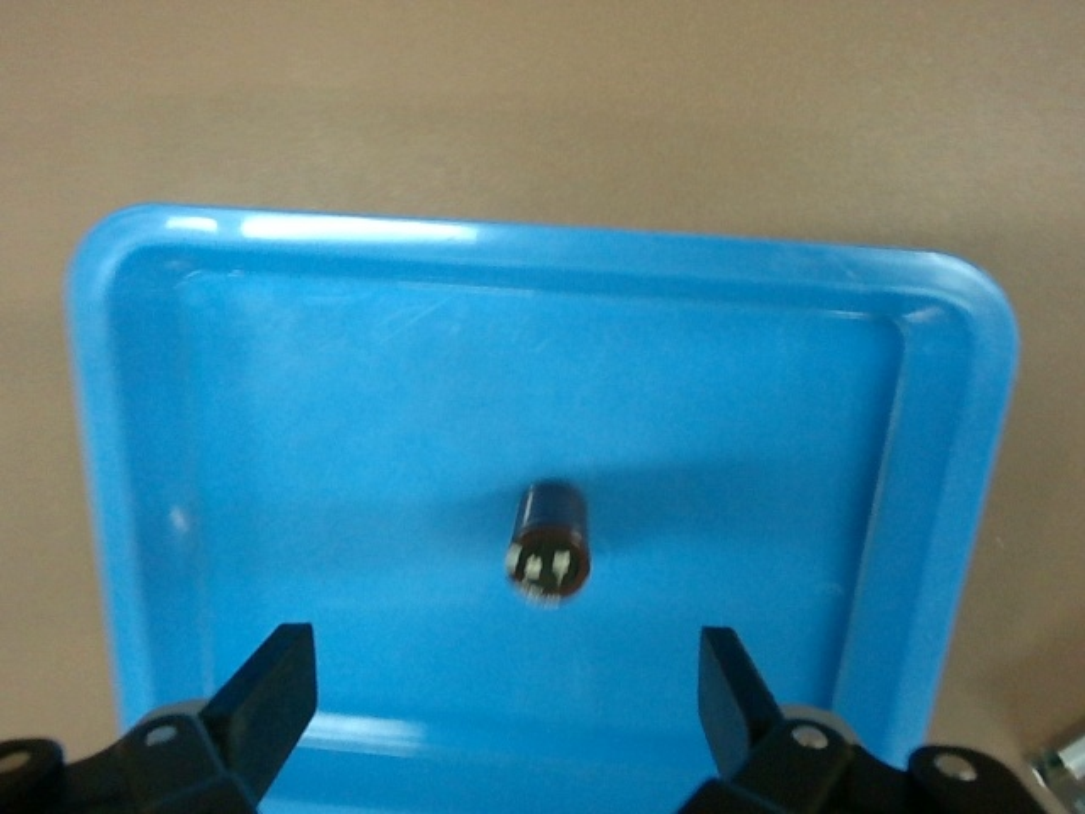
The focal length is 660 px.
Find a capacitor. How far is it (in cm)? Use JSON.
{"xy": [550, 543], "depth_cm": 22.6}
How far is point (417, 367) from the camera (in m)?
0.264
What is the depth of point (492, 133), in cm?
24.3
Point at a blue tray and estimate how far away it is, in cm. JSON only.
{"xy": [507, 253], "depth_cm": 22.3}
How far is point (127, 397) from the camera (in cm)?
24.8
